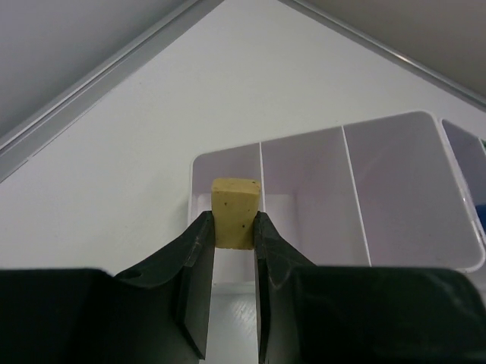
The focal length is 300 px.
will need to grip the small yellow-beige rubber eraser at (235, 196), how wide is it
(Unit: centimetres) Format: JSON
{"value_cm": 2.0}
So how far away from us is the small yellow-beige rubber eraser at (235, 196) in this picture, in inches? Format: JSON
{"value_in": 5.4}
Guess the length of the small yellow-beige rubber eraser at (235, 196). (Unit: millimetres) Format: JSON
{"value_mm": 35}
